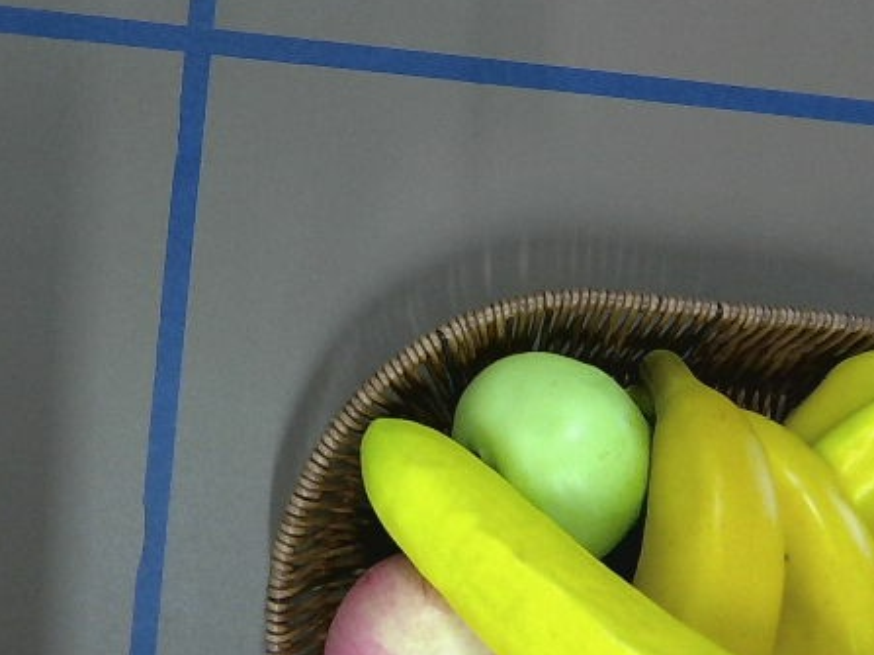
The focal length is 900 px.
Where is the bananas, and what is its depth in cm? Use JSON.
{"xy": [544, 577], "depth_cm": 25.8}
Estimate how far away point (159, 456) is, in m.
0.351
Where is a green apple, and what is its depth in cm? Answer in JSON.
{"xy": [564, 442], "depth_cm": 29.5}
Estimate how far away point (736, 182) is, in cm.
37.3
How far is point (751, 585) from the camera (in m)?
0.265
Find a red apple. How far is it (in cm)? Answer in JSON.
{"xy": [393, 640], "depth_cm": 28.4}
